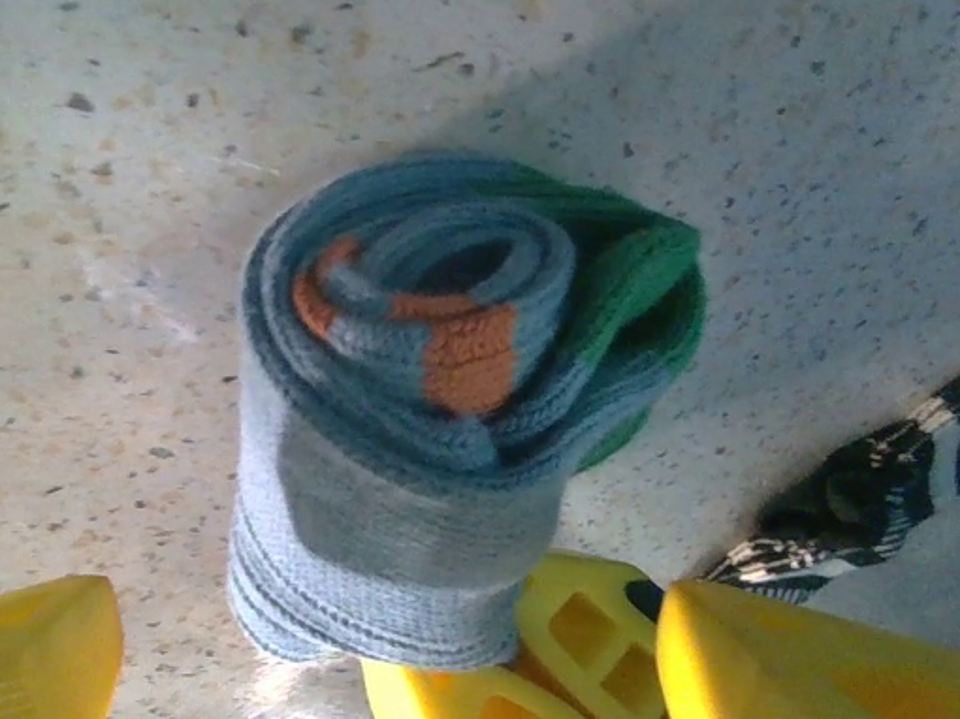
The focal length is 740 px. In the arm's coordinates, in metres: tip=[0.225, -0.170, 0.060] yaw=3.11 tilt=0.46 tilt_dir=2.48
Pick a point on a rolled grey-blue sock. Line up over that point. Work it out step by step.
Rolled grey-blue sock: at (433, 409)
Spot straight below the gripper: (364, 566)
Offset right in the picture ≈ 0.011 m
Offset up in the picture ≈ 0.021 m
Picture right, in the arm's axes = (cos(yaw), sin(yaw)) = (cos(3.11), sin(3.11)) = (-1.000, 0.032)
Picture up, in the arm's axes = (-sin(yaw), cos(yaw)) = (-0.032, -1.000)
Move = offset right × picture right + offset up × picture up = 0.011 × (-1.000, 0.032) + 0.021 × (-0.032, -1.000) = (-0.012, -0.021) m
New position = tip + move = (0.225, -0.170) + (-0.012, -0.021) = (0.213, -0.191) m
Length of the move = √((-0.012)² + (-0.021)²) = 0.024 m
Lined up already (within 0.02 m)? 0.024 ≥ 0.02, so no
